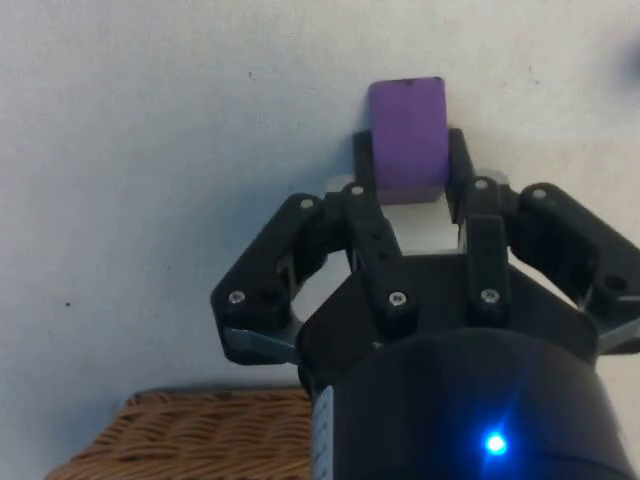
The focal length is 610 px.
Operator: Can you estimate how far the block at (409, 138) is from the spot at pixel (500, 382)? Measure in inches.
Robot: 5.6 inches
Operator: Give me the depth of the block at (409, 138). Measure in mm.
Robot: Close to 235 millimeters.
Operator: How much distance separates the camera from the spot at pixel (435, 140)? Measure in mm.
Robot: The spot at pixel (435, 140) sits about 233 millimeters away.
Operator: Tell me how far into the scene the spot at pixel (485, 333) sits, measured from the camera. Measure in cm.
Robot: Close to 12.0 centimeters.
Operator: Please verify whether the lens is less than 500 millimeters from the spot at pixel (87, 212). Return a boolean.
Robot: true
